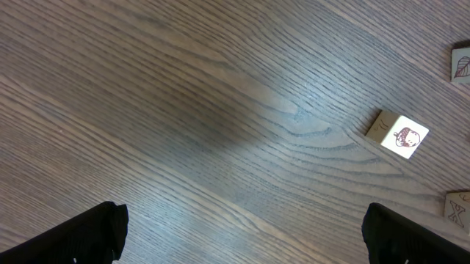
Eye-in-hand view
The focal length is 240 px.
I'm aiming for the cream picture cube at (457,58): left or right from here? Right
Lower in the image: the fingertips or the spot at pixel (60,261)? The spot at pixel (60,261)
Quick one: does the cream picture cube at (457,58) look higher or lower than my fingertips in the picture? Higher
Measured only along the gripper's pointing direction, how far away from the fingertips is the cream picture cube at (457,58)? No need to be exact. Roughly 15 centimeters
